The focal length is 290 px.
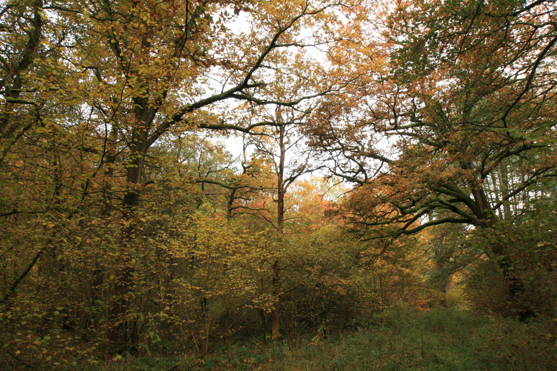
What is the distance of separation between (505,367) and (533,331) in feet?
3.16

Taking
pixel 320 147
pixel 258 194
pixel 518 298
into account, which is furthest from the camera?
pixel 258 194

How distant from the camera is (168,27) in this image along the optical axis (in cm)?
443

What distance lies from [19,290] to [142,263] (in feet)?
7.05

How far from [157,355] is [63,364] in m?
2.62

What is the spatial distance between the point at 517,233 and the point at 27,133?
8.65 metres

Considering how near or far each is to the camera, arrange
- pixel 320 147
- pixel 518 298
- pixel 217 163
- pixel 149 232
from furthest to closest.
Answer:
pixel 217 163 > pixel 320 147 > pixel 149 232 > pixel 518 298

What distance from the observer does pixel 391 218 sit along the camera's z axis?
11883mm

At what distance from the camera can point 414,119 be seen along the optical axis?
955 centimetres

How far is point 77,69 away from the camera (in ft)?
15.4

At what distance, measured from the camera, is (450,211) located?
1352 cm

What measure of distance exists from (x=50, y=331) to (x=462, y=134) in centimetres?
940

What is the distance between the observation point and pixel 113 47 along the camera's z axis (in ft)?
24.9

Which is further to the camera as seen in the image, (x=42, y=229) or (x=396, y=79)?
(x=396, y=79)

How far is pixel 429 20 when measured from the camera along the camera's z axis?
4598 mm

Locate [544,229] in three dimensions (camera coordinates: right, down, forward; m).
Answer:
(4.24, 0.69, 4.60)

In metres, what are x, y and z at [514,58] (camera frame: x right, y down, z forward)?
(3.61, -1.93, 4.42)

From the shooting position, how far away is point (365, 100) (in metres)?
11.0

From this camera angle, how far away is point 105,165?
4754 mm

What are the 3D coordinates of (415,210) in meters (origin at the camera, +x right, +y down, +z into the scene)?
(4.56, 0.82, 9.62)

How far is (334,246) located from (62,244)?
29.7ft

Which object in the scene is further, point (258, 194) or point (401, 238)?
point (258, 194)

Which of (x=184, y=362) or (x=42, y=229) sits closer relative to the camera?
(x=42, y=229)
